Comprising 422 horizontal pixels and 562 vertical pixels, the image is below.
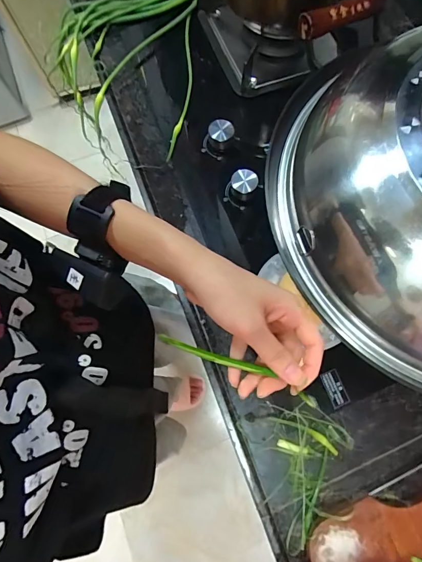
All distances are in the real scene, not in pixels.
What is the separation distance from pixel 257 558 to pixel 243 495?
156mm

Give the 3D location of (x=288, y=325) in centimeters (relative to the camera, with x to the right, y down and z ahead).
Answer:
(6.2, 3.3, 28.1)

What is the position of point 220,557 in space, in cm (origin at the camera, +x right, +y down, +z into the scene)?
(3.7, 77.8, 109.4)

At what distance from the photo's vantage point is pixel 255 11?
0.493 meters

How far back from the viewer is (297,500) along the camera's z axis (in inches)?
17.28

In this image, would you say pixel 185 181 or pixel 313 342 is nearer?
pixel 313 342

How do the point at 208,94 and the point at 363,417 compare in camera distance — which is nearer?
the point at 363,417

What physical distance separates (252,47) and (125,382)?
1.773ft

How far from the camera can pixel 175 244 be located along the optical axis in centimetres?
28.2

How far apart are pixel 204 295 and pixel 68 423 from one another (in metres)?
0.188

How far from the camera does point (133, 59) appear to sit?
2.016 feet

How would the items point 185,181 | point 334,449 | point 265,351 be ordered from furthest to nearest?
1. point 185,181
2. point 334,449
3. point 265,351

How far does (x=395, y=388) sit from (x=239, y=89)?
0.494m

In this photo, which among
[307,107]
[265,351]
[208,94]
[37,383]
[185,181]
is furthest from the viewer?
[208,94]

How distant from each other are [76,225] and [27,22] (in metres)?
1.258

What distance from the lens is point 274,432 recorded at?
0.458m

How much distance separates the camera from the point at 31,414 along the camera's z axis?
0.998 feet

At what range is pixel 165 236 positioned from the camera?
285mm

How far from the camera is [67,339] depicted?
1.229ft

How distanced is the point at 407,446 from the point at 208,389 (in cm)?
79.0

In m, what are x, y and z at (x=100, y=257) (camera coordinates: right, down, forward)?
(-0.089, -0.021, 0.317)

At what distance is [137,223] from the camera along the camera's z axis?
0.955 ft

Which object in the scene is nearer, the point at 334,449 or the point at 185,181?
the point at 334,449
